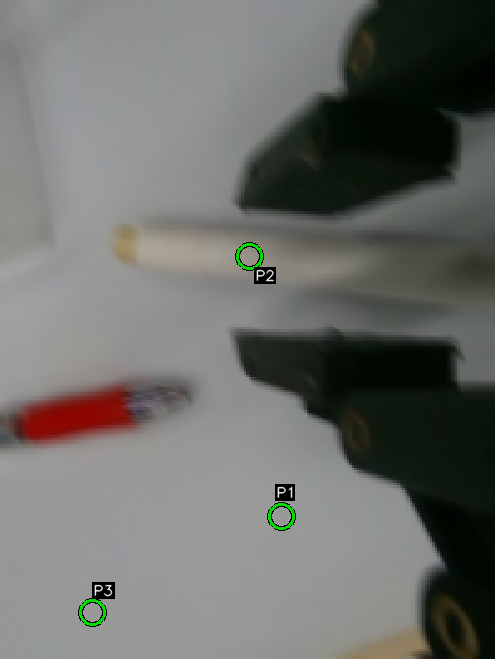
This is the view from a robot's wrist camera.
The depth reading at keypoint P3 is fifteen centimetres.
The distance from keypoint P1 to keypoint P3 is seven centimetres.
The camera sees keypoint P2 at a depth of twelve centimetres.
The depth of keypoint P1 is thirteen centimetres.
